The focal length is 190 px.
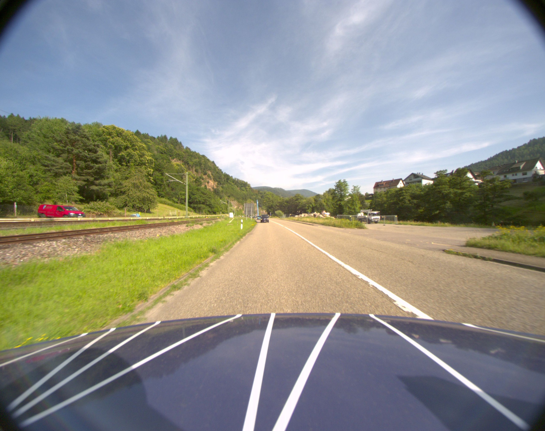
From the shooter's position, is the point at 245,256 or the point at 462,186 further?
the point at 462,186

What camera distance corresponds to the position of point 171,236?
1240cm

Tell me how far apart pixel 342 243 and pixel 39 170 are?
49886 mm

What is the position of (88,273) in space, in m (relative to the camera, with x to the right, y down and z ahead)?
(-4.94, 1.48, 5.10)

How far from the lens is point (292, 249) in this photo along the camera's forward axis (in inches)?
368

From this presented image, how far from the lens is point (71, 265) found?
5.52 metres

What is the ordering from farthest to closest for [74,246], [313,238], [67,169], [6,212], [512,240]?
[67,169] > [6,212] > [313,238] > [512,240] > [74,246]

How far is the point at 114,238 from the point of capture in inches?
341

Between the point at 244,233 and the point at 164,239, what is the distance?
6979mm

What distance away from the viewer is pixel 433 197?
237 ft

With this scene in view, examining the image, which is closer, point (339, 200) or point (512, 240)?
point (512, 240)

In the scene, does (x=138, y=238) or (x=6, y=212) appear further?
(x=6, y=212)

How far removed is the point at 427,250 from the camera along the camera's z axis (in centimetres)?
813

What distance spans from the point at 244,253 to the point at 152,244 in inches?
175

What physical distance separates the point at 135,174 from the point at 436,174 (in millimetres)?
103998

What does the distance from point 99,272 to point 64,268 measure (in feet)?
3.17

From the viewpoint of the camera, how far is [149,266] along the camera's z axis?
579cm

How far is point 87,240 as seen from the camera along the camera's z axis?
7.89 m

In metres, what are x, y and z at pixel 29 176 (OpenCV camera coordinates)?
(-32.76, -5.54, 25.65)

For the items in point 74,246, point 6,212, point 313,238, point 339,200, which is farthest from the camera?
point 339,200

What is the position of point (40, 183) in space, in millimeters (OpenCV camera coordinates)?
(-40451, -5854, 33147)

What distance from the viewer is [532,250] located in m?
6.20

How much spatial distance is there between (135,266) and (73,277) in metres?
1.28
